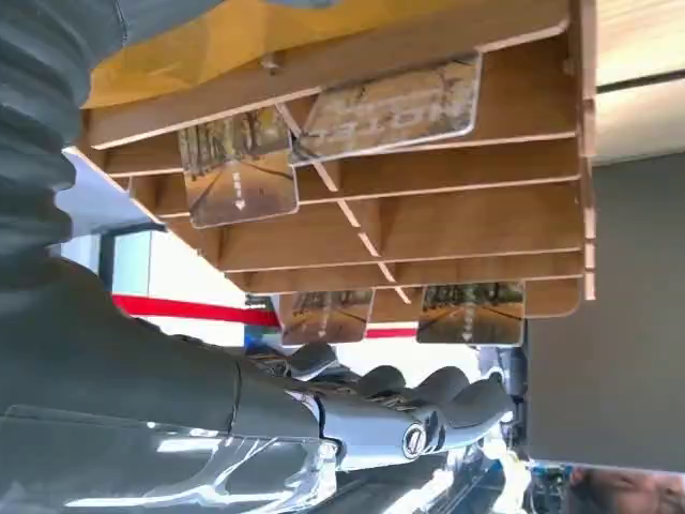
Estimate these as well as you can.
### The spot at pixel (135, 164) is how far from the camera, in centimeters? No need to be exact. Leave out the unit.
21

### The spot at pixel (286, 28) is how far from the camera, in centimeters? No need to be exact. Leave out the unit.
16

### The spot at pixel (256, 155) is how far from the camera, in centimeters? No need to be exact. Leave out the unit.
19

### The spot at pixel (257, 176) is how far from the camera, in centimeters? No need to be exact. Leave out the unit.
19

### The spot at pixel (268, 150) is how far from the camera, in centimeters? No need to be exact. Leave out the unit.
18

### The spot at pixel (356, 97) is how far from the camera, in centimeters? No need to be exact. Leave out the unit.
15

